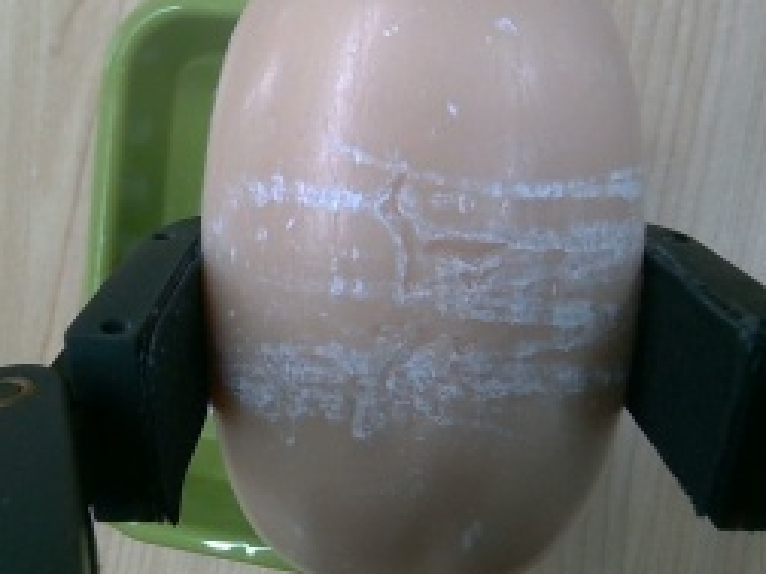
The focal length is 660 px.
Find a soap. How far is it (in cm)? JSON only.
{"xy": [424, 256], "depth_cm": 6.9}
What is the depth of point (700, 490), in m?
0.073
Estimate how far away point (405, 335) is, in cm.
7.1
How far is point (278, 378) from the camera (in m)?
0.074
